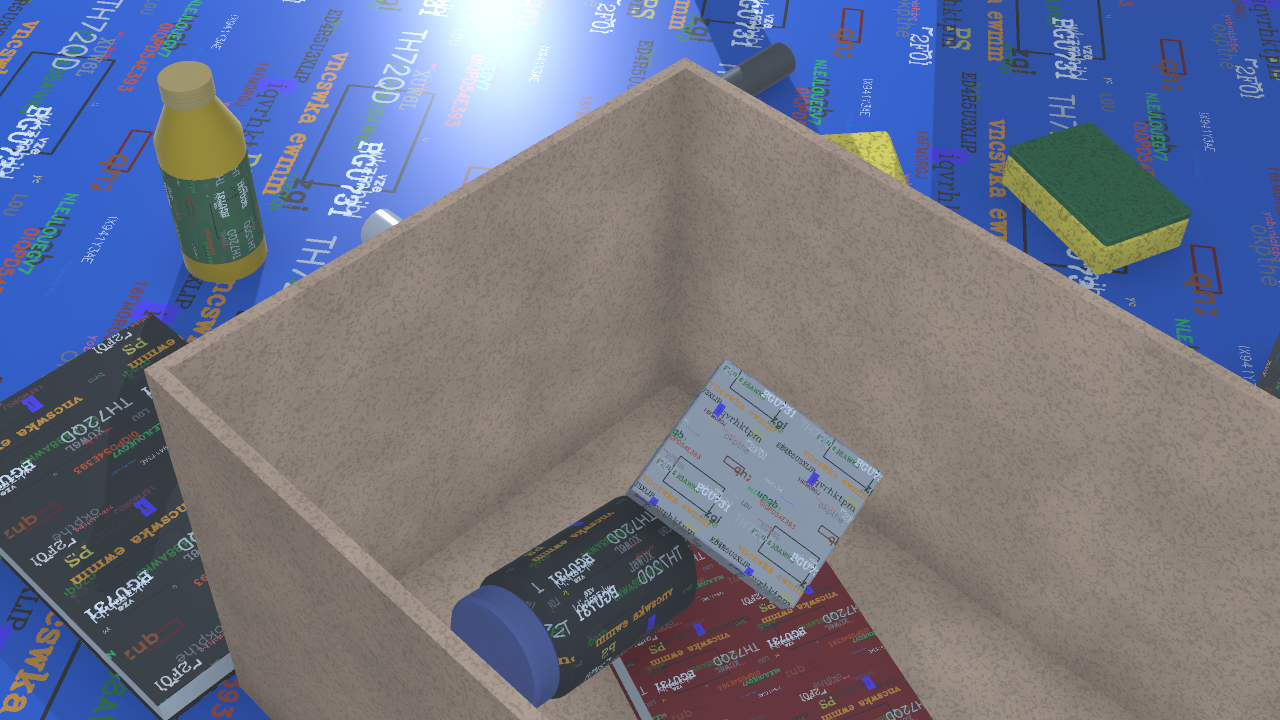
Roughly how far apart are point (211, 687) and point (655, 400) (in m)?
0.288

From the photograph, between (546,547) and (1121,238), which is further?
(1121,238)

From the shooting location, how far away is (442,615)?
77.9 centimetres

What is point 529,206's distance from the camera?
0.708 m

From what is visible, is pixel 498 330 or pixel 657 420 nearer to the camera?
pixel 498 330

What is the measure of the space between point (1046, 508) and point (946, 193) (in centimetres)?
35.8

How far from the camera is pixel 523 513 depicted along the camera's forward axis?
0.826 meters

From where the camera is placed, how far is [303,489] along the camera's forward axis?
0.696m

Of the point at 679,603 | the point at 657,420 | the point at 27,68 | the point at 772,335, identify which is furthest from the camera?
the point at 27,68

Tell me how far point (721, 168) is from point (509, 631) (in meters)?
0.251

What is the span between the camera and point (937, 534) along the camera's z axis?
0.784m

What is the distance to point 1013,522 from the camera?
0.736 metres

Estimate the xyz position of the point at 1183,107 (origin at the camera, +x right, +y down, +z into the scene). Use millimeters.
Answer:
(383, -178, 1095)

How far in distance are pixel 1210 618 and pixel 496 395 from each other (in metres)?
0.345

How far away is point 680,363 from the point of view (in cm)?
87.7

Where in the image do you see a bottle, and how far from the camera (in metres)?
(207, 177), 0.896 metres

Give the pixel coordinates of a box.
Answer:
(755, 485)

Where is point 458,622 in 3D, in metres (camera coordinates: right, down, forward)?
(-0.080, 0.115, 0.683)

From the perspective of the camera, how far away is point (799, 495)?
69.9cm
